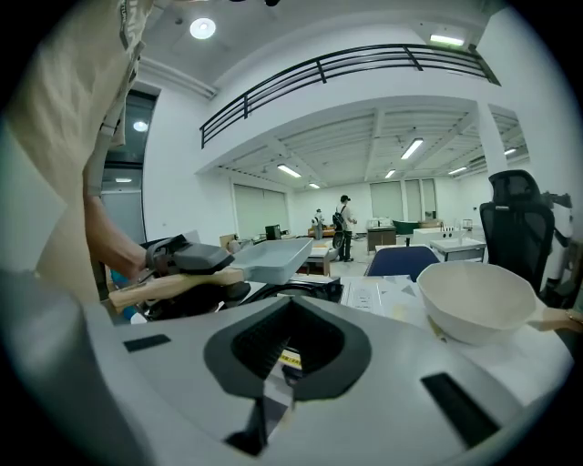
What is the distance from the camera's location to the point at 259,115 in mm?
1841

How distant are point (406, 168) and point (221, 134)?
232.83 inches

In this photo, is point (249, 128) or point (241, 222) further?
point (241, 222)

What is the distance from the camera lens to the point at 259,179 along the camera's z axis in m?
4.856

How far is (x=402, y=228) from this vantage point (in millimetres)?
4292

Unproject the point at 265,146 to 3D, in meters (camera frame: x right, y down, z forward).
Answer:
(-0.566, -1.845, 2.697)

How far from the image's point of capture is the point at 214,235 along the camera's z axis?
10.927ft

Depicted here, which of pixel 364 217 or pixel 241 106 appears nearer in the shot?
pixel 241 106

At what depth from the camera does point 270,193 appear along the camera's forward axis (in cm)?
559.9

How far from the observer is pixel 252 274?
0.228m

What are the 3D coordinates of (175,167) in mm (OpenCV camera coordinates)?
(-2589, -1402, 2372)

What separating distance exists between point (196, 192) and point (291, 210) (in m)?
4.212

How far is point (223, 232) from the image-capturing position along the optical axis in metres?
3.581

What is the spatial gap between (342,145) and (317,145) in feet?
1.912

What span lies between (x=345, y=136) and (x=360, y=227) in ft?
14.040

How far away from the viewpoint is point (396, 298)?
0.338 m
